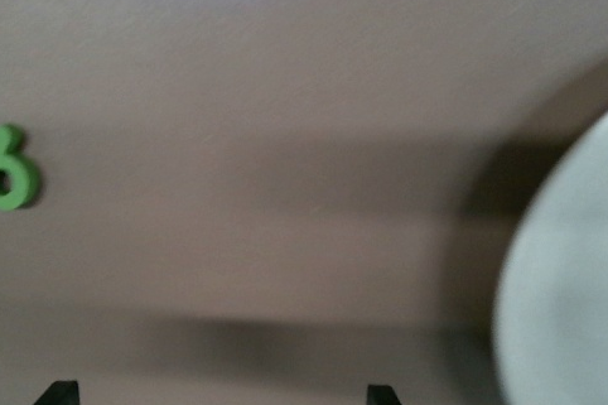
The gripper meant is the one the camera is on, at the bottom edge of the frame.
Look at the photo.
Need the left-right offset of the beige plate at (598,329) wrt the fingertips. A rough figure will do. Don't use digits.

fourteen centimetres right

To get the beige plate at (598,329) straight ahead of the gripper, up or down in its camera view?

up

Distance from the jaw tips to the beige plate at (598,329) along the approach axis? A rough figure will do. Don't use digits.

three centimetres

